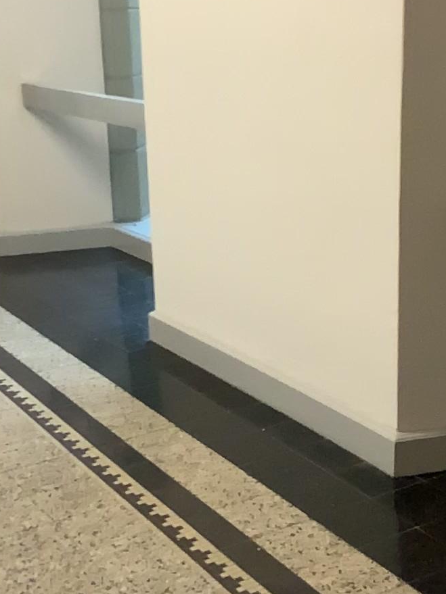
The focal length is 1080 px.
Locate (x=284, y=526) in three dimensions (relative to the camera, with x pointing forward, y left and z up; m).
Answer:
(2.93, -0.17, -0.62)

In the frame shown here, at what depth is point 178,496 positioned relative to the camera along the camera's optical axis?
3132 millimetres

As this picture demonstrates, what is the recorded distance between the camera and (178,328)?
4307mm

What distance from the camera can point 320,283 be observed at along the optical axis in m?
3.41

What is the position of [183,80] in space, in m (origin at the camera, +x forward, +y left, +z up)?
(3.96, 0.15, 0.80)

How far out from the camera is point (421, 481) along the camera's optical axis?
125 inches

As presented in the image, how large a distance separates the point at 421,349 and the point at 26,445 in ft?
4.34

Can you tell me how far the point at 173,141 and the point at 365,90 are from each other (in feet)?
3.99

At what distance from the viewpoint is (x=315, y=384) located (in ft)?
11.5

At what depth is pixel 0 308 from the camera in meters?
4.94

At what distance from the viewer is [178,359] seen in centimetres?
427

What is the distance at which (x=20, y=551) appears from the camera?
9.35 ft

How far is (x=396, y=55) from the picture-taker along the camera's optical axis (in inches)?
114

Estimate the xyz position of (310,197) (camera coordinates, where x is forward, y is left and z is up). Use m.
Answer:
(3.38, -0.27, 0.31)
